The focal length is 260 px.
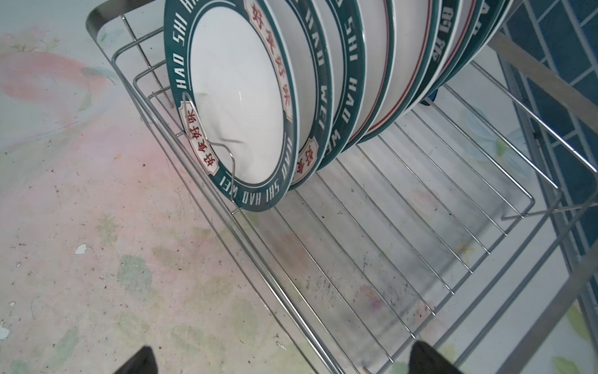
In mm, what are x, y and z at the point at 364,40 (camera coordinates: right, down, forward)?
(42, -90, 184)

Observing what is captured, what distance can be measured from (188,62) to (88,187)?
17.9 cm

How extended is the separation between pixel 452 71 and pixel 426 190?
0.420 feet

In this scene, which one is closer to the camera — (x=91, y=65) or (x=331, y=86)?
(x=331, y=86)

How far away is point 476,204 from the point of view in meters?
0.329

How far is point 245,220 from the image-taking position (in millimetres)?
287

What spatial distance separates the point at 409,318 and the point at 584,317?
0.647 ft

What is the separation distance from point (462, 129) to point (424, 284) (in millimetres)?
211

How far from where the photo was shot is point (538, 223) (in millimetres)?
329

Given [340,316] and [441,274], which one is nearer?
[340,316]

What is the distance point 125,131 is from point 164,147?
0.054 m

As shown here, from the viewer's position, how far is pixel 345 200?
1.022 feet

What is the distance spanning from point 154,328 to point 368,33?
11.81 inches

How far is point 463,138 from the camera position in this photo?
0.369 meters

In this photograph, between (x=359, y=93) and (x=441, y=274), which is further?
(x=441, y=274)

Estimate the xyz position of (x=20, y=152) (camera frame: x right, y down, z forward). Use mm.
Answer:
(-329, -37, 284)

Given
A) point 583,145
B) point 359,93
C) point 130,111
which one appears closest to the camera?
point 359,93

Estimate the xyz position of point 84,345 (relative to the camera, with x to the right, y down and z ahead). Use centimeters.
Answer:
(-20.5, 14.1, 21.9)

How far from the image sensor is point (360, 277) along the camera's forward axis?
27.8 centimetres

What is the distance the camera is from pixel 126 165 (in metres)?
0.294

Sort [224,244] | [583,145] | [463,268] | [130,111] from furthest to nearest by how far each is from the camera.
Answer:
[583,145], [130,111], [463,268], [224,244]

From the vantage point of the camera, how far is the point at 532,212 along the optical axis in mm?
339

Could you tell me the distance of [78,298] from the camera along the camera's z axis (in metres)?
0.234
